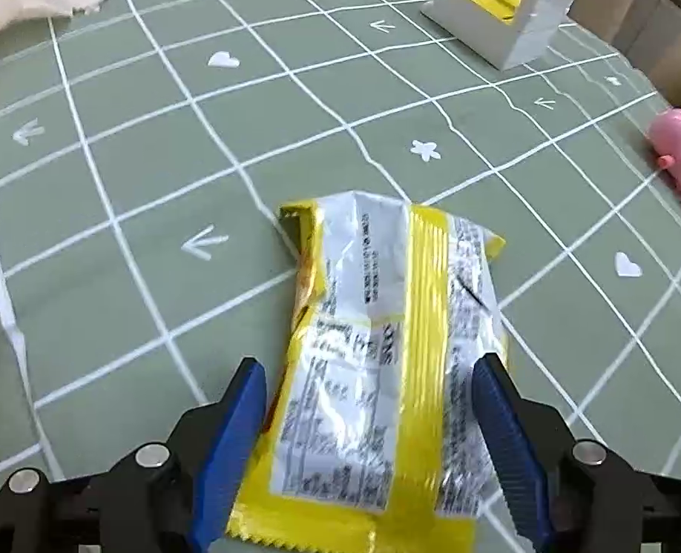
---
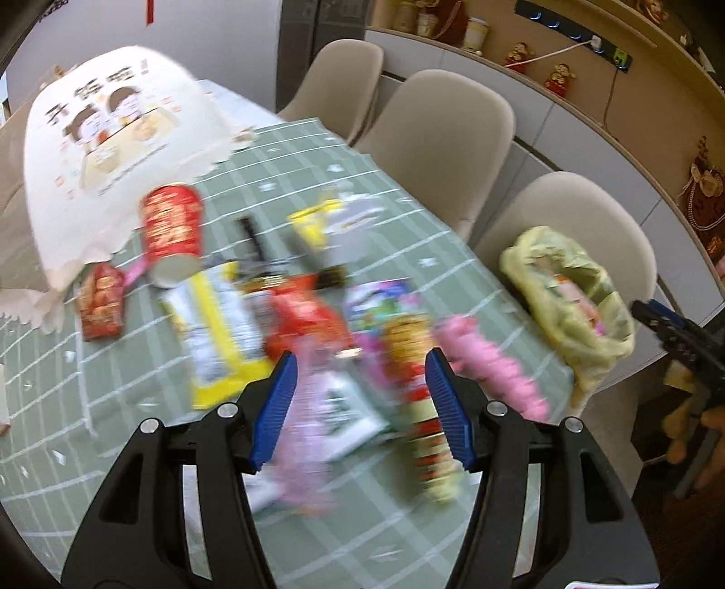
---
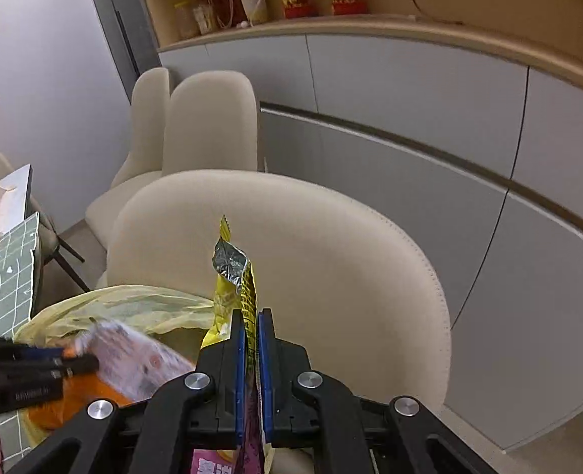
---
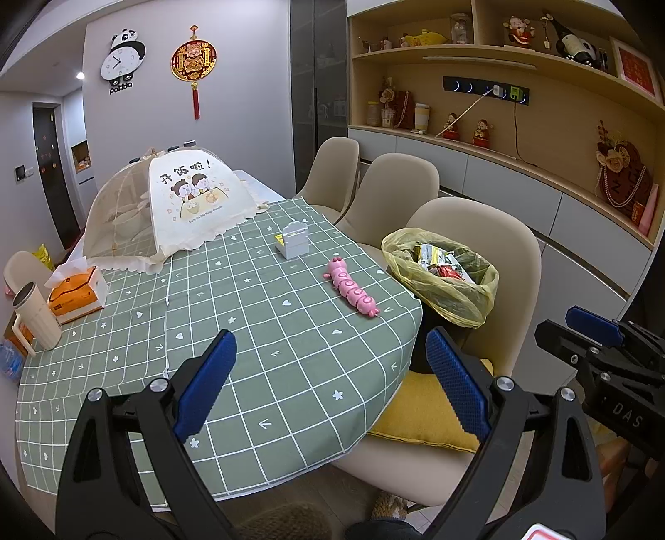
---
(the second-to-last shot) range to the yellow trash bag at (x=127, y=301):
28 cm
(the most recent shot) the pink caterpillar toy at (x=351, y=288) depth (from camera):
45 cm
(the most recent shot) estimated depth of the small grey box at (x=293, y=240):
54 cm
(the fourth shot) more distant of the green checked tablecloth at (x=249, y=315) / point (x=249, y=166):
point (x=249, y=166)
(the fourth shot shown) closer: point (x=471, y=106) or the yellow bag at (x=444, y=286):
the yellow bag at (x=444, y=286)
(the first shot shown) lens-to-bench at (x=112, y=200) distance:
15 cm
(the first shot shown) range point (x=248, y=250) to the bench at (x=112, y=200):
6 cm
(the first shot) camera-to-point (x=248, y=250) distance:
15 cm
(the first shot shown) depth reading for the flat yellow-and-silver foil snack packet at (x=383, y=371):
12 cm
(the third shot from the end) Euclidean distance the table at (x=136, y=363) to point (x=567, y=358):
45 cm
